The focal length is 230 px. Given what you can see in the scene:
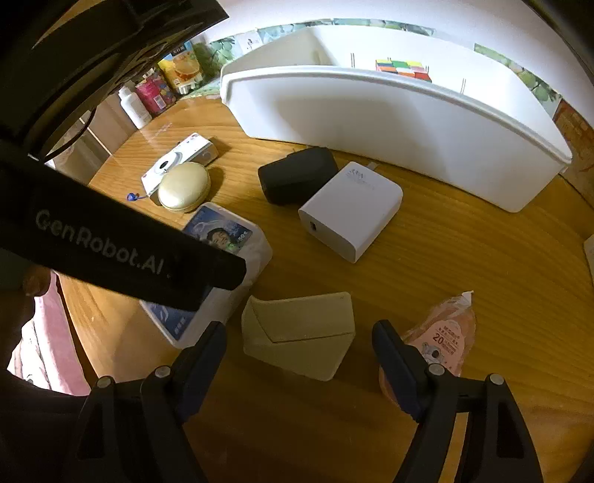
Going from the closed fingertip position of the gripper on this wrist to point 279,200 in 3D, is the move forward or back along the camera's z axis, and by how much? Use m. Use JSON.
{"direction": "forward", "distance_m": 0.036}

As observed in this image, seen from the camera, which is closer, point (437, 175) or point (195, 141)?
point (437, 175)

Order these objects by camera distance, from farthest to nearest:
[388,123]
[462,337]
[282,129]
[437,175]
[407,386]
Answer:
[282,129] > [437,175] > [388,123] > [462,337] > [407,386]

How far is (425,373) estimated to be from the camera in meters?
0.069

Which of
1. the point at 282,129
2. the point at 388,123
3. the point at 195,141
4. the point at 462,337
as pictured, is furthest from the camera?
the point at 195,141

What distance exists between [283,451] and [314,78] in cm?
24.2

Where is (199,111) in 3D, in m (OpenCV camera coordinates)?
(-0.173, -0.257, 0.300)

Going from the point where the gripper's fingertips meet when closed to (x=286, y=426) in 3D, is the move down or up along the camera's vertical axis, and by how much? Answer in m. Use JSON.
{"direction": "down", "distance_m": 0.062}

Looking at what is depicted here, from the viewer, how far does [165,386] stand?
0.199 ft

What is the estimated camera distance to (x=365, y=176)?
0.456 feet

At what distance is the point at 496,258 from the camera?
0.126 m

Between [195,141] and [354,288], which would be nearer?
[354,288]

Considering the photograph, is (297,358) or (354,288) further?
(354,288)

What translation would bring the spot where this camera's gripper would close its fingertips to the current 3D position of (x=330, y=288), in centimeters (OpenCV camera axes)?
(1.8, -2.0, 1.3)

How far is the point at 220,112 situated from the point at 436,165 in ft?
0.991

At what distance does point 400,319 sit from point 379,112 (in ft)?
0.451

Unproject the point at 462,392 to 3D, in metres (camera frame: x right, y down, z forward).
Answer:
(0.058, 0.047, 0.057)

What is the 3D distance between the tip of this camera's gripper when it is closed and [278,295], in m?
0.027

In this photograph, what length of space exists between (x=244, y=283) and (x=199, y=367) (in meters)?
0.066

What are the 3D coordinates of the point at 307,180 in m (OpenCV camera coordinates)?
(0.005, -0.057, 0.153)

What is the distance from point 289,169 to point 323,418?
6.55 inches

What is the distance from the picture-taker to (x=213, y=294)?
0.121m

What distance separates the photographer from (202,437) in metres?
0.113

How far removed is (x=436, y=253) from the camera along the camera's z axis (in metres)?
0.137

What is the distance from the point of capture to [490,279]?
0.121m

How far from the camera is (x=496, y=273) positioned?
0.399 feet

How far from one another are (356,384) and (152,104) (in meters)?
0.592
